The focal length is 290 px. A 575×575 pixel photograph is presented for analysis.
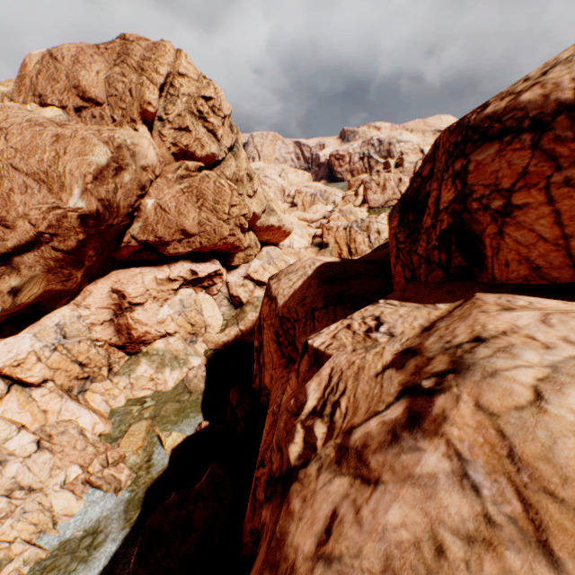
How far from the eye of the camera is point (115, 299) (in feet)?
95.7

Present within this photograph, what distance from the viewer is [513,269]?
25.8 ft

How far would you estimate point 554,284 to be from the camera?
7051 mm

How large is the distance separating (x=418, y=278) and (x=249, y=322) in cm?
2765

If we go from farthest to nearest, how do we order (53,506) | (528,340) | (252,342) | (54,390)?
(252,342)
(54,390)
(53,506)
(528,340)

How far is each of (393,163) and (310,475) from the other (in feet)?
215

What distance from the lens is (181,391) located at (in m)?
29.2

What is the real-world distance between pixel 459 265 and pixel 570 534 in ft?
25.7

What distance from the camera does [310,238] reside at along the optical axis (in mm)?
53438

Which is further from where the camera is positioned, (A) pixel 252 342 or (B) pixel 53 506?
(A) pixel 252 342

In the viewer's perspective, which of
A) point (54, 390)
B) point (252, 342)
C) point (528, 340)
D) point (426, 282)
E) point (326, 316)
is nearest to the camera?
point (528, 340)

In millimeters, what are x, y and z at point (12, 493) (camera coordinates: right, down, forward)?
(-17854, 13369, 18641)

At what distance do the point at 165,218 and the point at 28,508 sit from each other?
971 inches

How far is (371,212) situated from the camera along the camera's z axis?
184 ft

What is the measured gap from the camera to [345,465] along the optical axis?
4.78m

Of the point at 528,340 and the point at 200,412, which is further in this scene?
the point at 200,412

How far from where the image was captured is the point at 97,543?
16.7 metres

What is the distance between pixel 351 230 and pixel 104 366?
37.9m

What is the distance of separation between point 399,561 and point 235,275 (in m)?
39.7

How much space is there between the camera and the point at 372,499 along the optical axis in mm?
4016

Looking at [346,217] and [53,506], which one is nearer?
[53,506]

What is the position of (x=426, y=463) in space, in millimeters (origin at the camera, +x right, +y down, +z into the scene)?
(1922, 2432, 3980)

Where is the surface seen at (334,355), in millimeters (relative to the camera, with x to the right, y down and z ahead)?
(1270, 1827, 7742)
